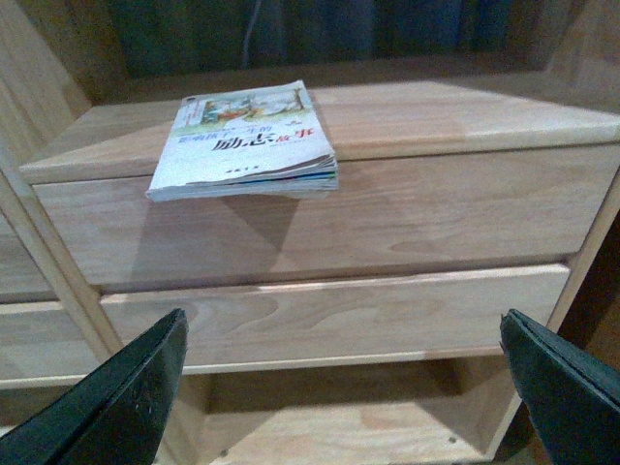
Quick one: depth of pixel (44,52) in mm? A rough figure will do. Use a full sentence. The estimated depth of pixel (44,52) from the camera is 391 mm.
Determine whether the tabletop at pixel (435,108) or the white paperback at pixel (246,136) is closer to the camera. Use a full sentence. Checking the tabletop at pixel (435,108) against the white paperback at pixel (246,136), the one with less depth is the white paperback.
Taking 200 mm as the threshold, is pixel (63,279) beyond it from the camera? Yes or no? Yes.
So how far is the white paperback at pixel (246,136) from the tabletop at pixel (435,108) in mm? A rough figure will do. Use a full sentence. The white paperback at pixel (246,136) and the tabletop at pixel (435,108) are 203 mm apart.
Could you work out the distance between pixel (44,52) and pixel (154,377) in mm? A rough figure will do. Tell me briefly. The Euclidean distance from pixel (44,52) to pixel (154,377) measures 447 mm.
When you look at this picture and think about how far things are from the camera, which would you say is nearer, pixel (170,396) or pixel (101,304)? Use a full sentence. Of pixel (170,396) and pixel (101,304), the lower depth value goes to pixel (170,396).
I'm wondering how far pixel (101,304) is from pixel (513,98). Answer in mm. A rough figure will do. Tell me briefly. The distance from pixel (513,98) to pixel (101,304) is 526 mm.
Depth comparison between pixel (154,377) and pixel (513,98): which is farther? Use a full sentence. When pixel (154,377) and pixel (513,98) are compared by camera distance, the farther is pixel (513,98).
